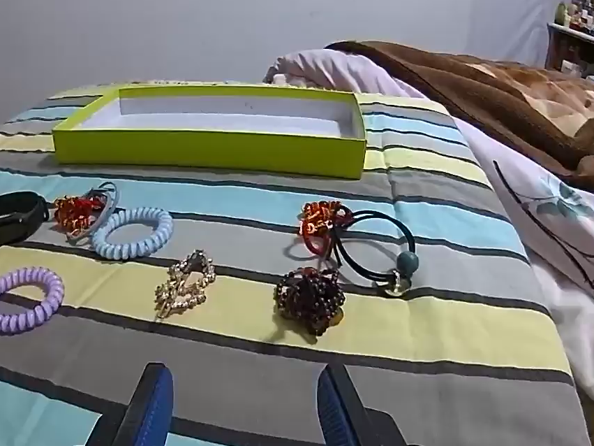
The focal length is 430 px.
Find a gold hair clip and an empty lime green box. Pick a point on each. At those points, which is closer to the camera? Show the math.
Gold hair clip: at (186, 282), depth ≈ 23.8 cm
Empty lime green box: at (210, 135), depth ≈ 33.1 cm
Depths: 23.8 < 33.1
Closer to the camera: gold hair clip
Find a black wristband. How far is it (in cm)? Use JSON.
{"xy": [6, 219], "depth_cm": 26.9}
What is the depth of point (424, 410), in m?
0.166
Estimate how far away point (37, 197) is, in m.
0.294
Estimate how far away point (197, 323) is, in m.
0.213
